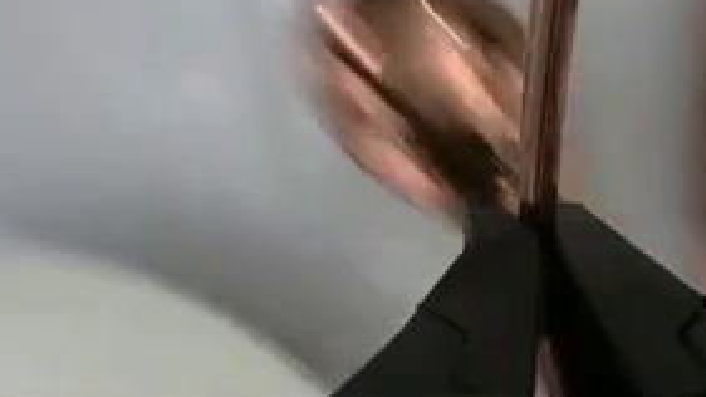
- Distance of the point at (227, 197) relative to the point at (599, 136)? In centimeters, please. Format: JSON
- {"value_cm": 7.8}
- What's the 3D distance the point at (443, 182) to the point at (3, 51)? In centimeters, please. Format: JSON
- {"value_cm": 10.1}
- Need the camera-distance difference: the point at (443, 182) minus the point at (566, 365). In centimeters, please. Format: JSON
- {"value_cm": 6.7}
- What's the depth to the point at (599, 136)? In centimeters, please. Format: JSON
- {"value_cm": 15.6}
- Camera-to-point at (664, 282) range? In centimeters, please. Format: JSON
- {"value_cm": 8.1}
